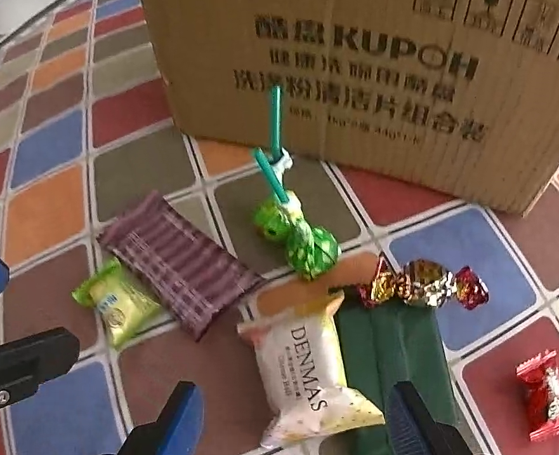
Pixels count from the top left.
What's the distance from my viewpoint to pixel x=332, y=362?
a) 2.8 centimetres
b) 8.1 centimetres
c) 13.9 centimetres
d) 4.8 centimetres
c

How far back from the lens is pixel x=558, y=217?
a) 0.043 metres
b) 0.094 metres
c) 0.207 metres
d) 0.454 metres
c

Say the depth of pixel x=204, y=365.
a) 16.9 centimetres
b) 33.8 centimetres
a

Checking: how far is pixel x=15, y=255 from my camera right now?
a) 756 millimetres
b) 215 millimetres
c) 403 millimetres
b

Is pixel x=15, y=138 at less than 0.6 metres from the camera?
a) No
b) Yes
b

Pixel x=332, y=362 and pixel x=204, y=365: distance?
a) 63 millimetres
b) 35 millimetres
a

